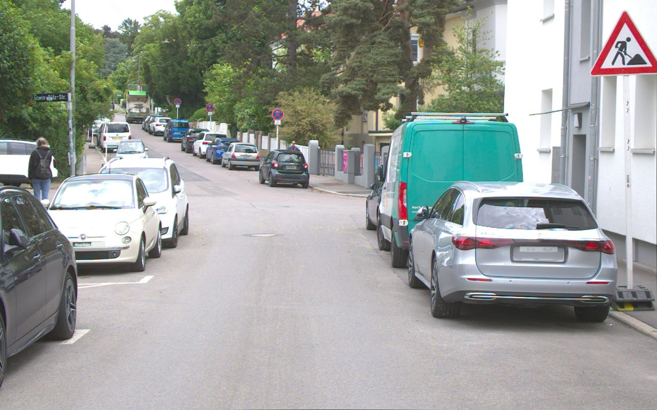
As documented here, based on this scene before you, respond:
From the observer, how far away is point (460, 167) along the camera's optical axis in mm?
17735

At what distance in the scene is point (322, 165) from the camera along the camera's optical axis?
193 feet

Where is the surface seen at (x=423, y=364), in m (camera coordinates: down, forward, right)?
(1.34, 9.65, 0.80)

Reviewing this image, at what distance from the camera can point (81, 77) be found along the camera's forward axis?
48.2 m

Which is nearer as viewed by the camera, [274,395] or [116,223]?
[274,395]

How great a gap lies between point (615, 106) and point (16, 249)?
43.7ft

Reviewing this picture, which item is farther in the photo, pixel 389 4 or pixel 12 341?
pixel 389 4

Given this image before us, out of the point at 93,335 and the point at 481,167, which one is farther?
the point at 481,167

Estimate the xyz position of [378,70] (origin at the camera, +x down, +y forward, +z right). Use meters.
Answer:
(-5.13, 46.47, 2.07)

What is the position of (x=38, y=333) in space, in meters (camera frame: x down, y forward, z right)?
(1.07, 9.52, -2.34)

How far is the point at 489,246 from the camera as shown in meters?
11.7

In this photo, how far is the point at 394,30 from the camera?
47.7 m

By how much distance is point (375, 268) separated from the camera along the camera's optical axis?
18.5 metres

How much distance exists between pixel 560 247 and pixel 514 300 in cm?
70

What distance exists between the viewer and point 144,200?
1830cm

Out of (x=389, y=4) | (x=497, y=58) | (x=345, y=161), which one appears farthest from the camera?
(x=345, y=161)

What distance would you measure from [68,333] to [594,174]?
44.2ft

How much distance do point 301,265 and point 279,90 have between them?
4823 centimetres

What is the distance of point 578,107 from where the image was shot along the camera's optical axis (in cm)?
2225

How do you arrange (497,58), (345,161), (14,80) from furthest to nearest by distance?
(345,161)
(497,58)
(14,80)

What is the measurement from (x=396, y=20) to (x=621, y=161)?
33057 mm

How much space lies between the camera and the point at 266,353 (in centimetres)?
1005

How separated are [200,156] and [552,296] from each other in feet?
202
